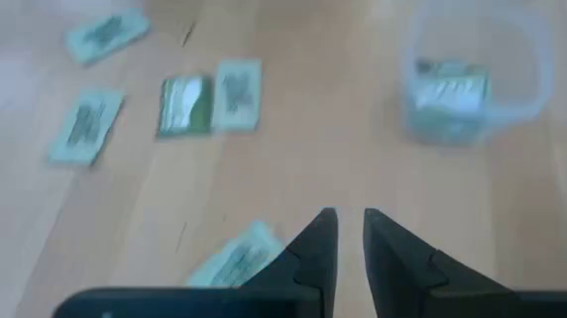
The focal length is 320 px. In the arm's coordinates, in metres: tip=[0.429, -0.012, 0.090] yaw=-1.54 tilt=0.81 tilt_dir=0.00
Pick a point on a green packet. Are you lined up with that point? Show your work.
Green packet: pixel (188, 89)
Where the gripper would land if lowered vertically: (328, 276)
Gap right in the image ≈ -0.103 m
Gap up in the image ≈ 0.131 m
Image right, in the arm's axes = (cos(yaw), sin(yaw)) = (cos(-1.54), sin(-1.54)) = (0.031, -1.000)
Image up, in the arm's axes = (-sin(yaw), cos(yaw)) = (1.000, 0.031)
Move = gap right × image right + gap up × image up = -0.103 × (0.031, -1.000) + 0.131 × (1.000, 0.031) = (0.128, 0.107) m
Goal = tip + move = (0.429, -0.012) + (0.128, 0.107) = (0.557, 0.095) m
Length of the move = √(0.128² + 0.107²) = 0.167 m
Lined up (within 0.02 m)? 0.167 ≥ 0.02, so no
